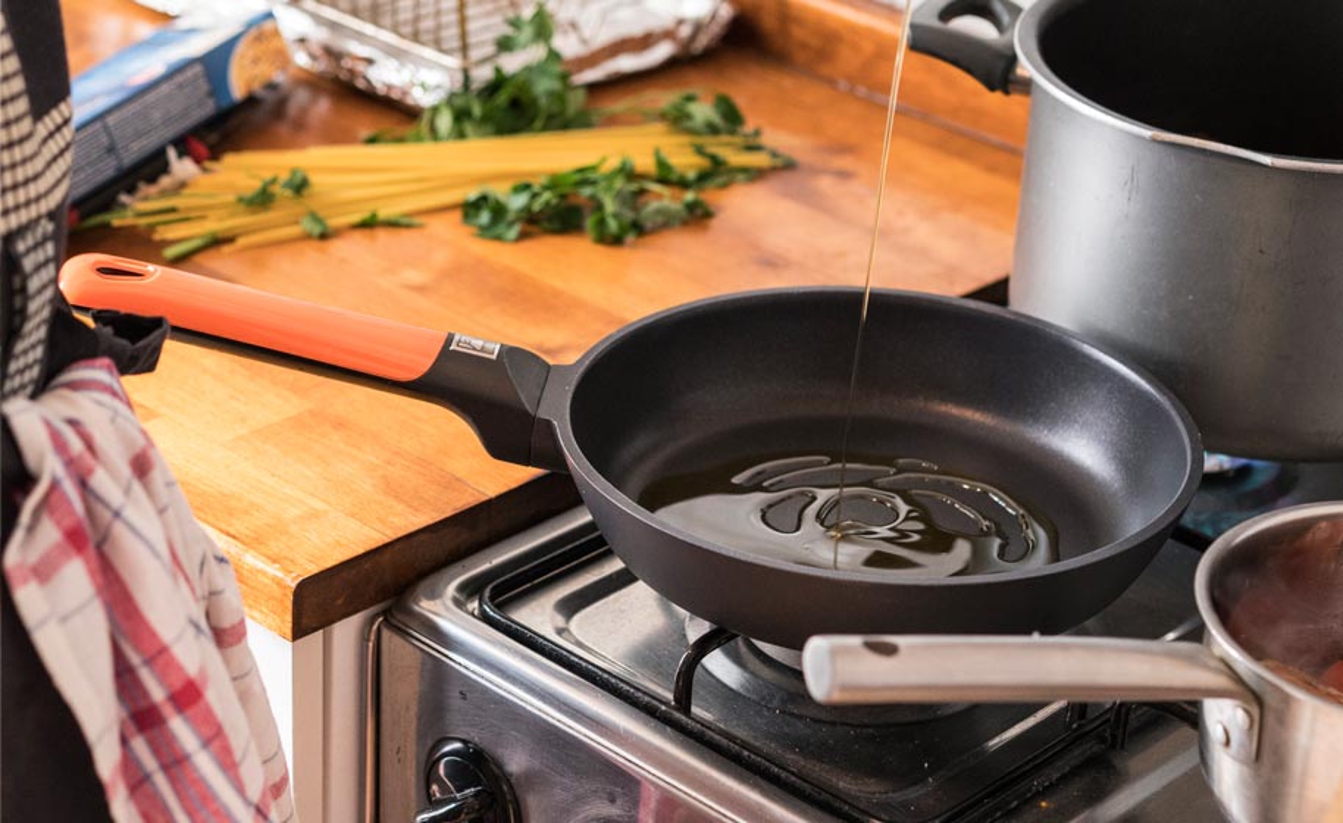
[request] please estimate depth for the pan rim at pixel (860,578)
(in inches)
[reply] About 39.4 in
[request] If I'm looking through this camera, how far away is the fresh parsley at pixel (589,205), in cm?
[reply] About 148.5 cm
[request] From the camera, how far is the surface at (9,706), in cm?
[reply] About 88.5 cm
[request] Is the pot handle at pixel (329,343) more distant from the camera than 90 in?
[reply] No
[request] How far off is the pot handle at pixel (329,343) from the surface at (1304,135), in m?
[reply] About 0.498 m
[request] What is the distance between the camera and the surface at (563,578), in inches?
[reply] About 46.4 in
